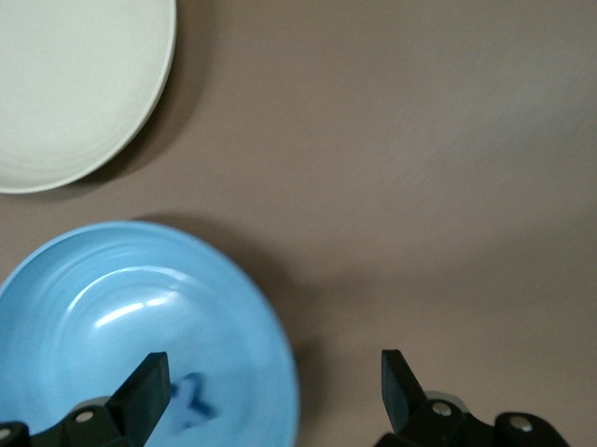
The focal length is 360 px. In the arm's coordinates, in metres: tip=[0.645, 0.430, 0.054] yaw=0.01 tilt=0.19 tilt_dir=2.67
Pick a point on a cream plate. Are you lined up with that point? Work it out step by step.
Cream plate: at (75, 85)
Spot straight below the gripper: (295, 323)
Gap right in the image ≈ -0.136 m
Gap up in the image ≈ 0.145 m
Image right, in the arm's axes = (cos(yaw), sin(yaw)) = (cos(0.01), sin(0.01)) = (1.000, 0.010)
Image up, in the arm's axes = (-sin(yaw), cos(yaw)) = (-0.010, 1.000)
Move = gap right × image right + gap up × image up = -0.136 × (1.000, 0.010) + 0.145 × (-0.010, 1.000) = (-0.137, 0.144) m
New position = tip + move = (0.645, 0.430) + (-0.137, 0.144) = (0.508, 0.574) m
Distance to move = √((-0.137)² + 0.144²) = 0.199 m
Lined up (within 0.02 m)? 0.199 ≥ 0.02, so no
